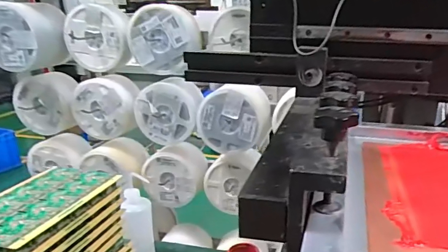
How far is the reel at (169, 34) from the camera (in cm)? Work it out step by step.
Endpoints: (128, 40), (202, 40)
True size ≈ 19.9 cm
Size in the image = 202 - 128 = 74 px
Focal length ≈ 400 px
Depth = focal length · true size / size in the image = 400 · 19.9 / 74 = 107.6 cm
